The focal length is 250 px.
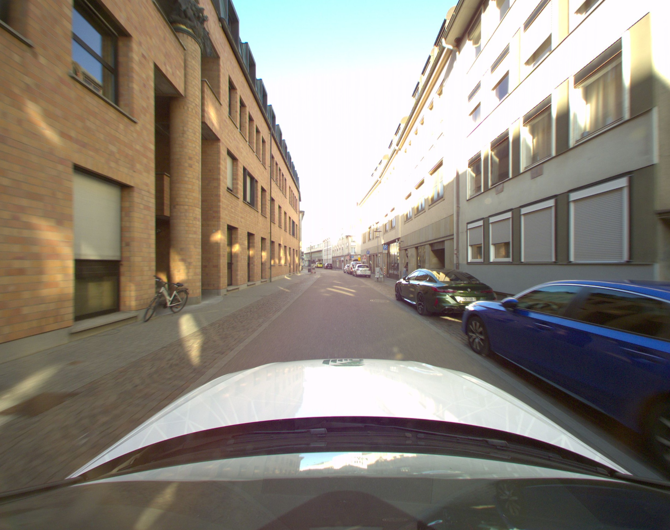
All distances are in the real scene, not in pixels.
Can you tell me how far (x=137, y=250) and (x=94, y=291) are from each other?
4.16 ft

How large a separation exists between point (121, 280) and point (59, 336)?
82.6 inches

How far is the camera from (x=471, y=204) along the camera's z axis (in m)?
10.5

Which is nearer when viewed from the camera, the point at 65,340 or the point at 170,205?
the point at 65,340

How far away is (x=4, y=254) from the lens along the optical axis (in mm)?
3830

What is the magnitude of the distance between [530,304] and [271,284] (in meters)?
16.9

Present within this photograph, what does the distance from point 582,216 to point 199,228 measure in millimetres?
11406

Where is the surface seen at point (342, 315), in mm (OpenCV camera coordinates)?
(91, 1440, 7055)

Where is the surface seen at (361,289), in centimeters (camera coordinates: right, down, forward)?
(123, 141, 1389)

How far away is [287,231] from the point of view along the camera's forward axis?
28.7 meters

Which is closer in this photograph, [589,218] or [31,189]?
[31,189]

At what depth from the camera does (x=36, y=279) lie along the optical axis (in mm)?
4255

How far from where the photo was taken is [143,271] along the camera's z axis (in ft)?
21.9

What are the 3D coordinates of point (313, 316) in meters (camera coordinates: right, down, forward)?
(-0.71, 1.45, 6.91)

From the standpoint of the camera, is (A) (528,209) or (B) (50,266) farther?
(A) (528,209)

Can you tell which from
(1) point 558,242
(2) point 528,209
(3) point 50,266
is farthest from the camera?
(2) point 528,209

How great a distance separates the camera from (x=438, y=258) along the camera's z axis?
1567cm

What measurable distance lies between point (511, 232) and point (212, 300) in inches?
446

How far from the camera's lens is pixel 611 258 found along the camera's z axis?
5.08m

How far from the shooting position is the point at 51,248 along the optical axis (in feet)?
14.6

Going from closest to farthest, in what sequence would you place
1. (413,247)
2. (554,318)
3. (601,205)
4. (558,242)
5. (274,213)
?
(554,318), (601,205), (558,242), (413,247), (274,213)

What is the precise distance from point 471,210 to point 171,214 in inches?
459

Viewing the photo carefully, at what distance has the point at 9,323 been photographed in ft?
12.7
